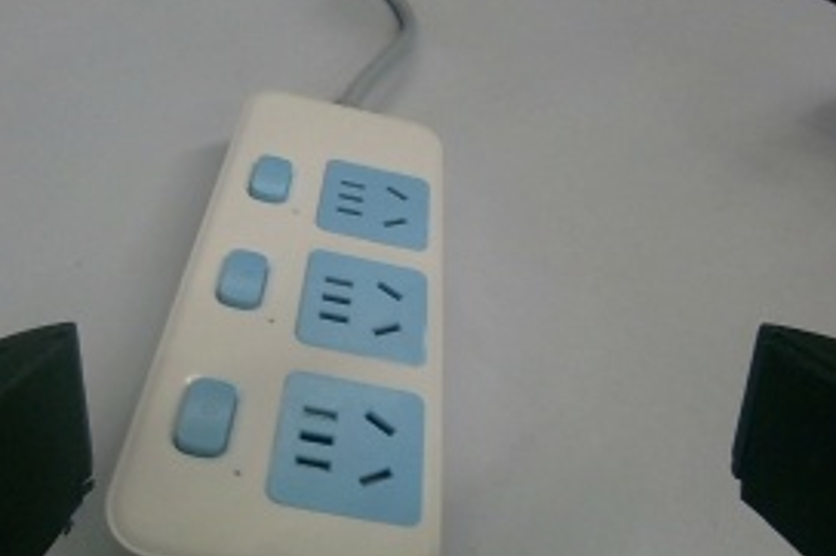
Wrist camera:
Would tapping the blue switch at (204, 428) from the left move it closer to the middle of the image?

Yes

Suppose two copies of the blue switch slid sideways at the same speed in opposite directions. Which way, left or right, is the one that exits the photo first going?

Left

